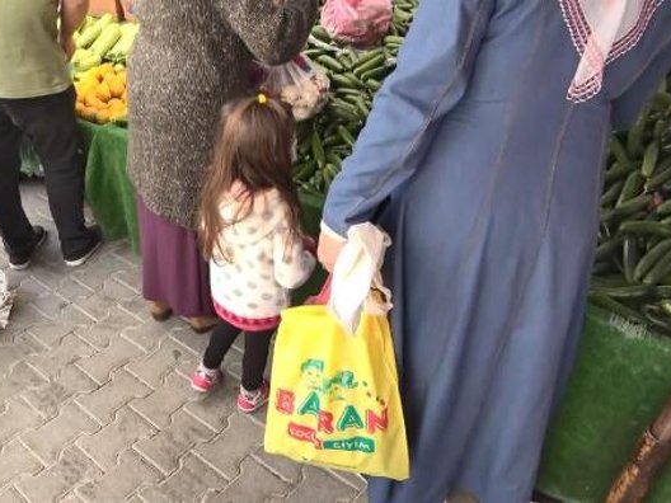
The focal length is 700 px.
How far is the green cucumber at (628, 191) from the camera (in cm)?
219.1
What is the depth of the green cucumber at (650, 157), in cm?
216.0
